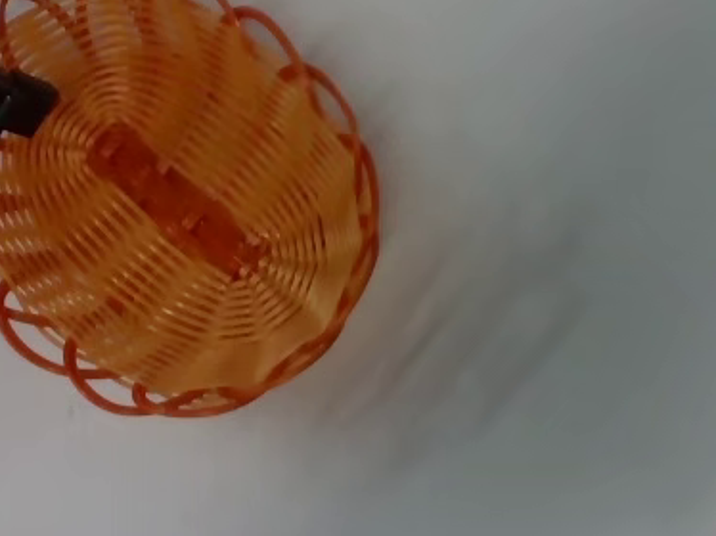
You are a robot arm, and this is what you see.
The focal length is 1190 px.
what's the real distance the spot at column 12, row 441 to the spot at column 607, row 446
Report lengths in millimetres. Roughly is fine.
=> 183 mm
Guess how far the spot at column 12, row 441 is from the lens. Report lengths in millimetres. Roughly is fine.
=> 372 mm
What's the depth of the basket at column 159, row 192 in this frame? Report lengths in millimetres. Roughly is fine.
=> 339 mm
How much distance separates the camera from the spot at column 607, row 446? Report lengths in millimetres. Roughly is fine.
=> 346 mm
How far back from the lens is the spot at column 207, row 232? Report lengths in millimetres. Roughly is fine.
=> 338 mm
